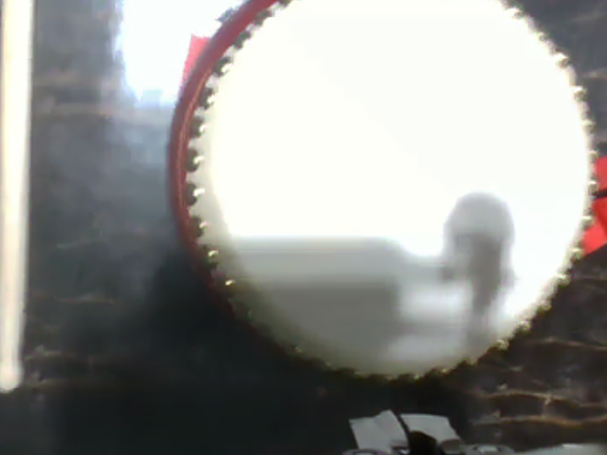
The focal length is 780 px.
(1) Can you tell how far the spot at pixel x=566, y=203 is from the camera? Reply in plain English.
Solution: From the lens, the spot at pixel x=566, y=203 is about 31.7 centimetres away.
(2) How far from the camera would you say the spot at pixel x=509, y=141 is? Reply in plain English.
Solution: The camera sees the spot at pixel x=509, y=141 at a depth of 31.1 centimetres.
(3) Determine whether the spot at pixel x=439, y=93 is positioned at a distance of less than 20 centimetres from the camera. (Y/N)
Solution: N
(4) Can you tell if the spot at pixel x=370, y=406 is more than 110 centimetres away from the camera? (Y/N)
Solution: N
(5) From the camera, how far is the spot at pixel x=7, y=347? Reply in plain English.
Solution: The spot at pixel x=7, y=347 appears at a camera distance of 40.2 centimetres.
